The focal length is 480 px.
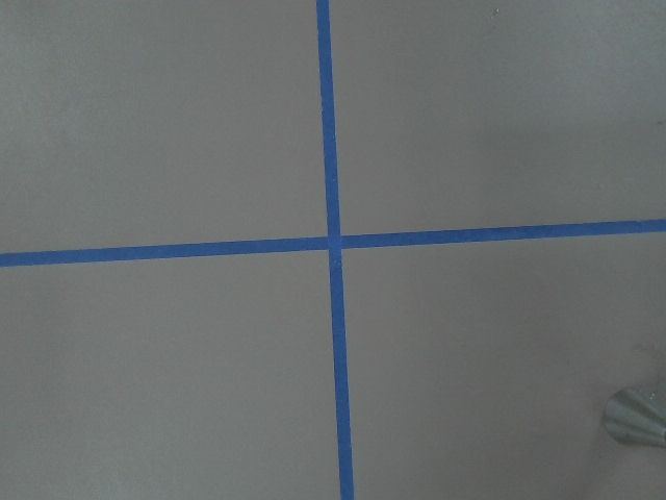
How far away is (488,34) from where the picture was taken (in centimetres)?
38.0

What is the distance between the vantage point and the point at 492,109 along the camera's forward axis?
376mm

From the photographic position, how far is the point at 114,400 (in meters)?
0.365

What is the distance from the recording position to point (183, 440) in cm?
36.3

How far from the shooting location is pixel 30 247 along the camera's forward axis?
37.1cm

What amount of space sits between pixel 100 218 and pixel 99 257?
0.030 metres

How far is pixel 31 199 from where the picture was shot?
0.373 m

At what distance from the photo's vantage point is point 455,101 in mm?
377

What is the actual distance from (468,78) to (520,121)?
0.052 metres

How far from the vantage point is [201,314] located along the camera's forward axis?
0.368m

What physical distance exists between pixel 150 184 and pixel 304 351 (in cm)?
17.4

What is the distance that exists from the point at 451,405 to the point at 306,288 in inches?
5.52

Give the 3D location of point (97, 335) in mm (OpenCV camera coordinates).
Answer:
(-179, 63, 367)

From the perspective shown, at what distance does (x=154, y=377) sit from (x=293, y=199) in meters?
0.171

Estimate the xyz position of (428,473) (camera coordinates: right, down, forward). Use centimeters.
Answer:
(7.1, 16.5, 36.1)

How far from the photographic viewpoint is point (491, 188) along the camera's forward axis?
1.223ft

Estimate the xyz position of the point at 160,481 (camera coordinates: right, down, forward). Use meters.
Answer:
(-0.129, 0.171, 0.361)

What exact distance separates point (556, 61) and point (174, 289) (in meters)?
0.345
